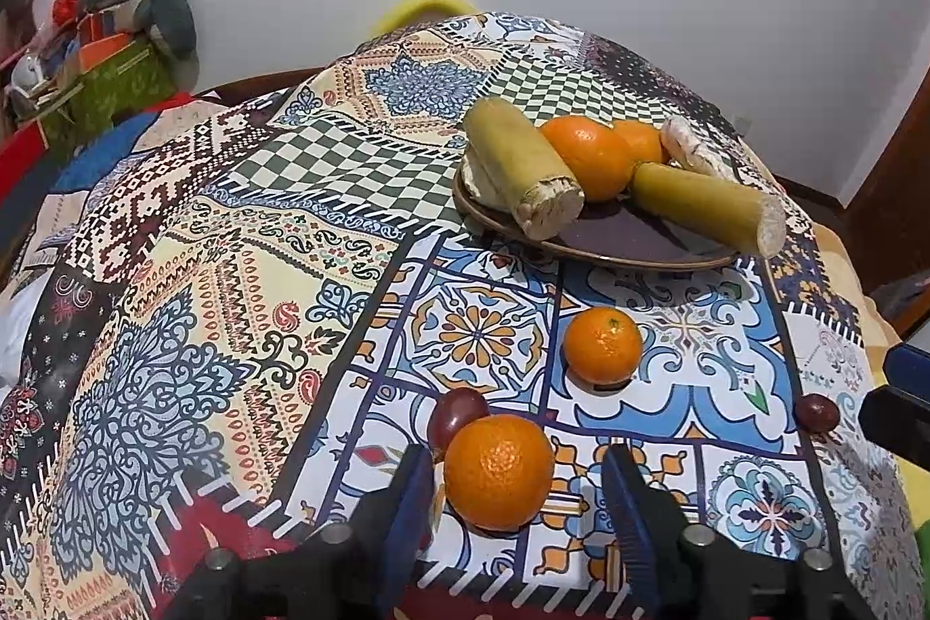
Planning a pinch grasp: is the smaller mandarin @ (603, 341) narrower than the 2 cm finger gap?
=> No.
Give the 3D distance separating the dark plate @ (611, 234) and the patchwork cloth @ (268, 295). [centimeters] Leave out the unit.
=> 19
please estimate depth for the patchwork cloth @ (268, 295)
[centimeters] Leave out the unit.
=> 16
